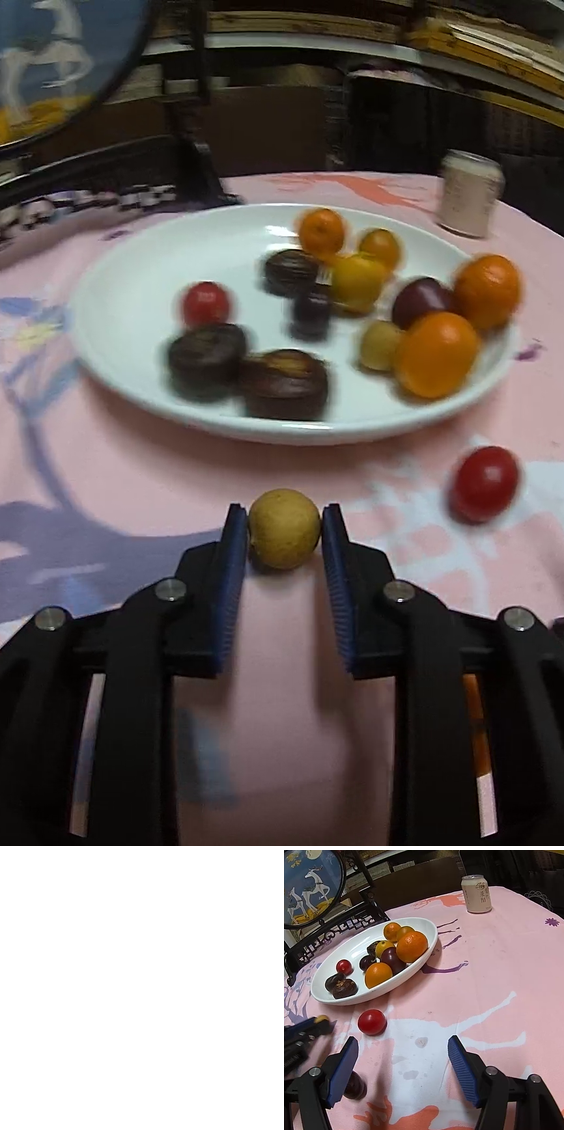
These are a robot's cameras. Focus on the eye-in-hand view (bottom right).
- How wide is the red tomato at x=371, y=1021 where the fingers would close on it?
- ~3.4 cm
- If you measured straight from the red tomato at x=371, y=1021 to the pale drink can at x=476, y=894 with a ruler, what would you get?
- ~34.1 cm
